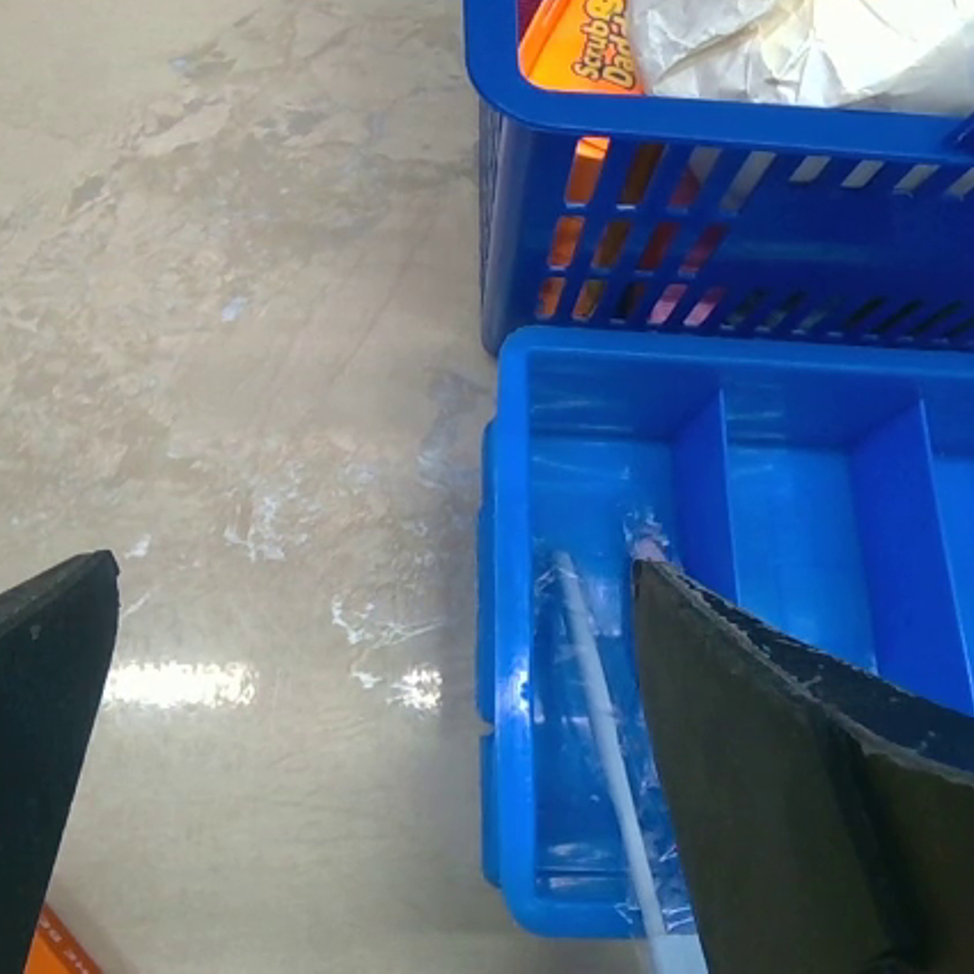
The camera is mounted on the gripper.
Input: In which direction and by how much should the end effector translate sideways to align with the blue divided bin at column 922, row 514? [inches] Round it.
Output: 8in to the right
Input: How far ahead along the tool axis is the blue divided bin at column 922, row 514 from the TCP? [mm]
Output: 125mm
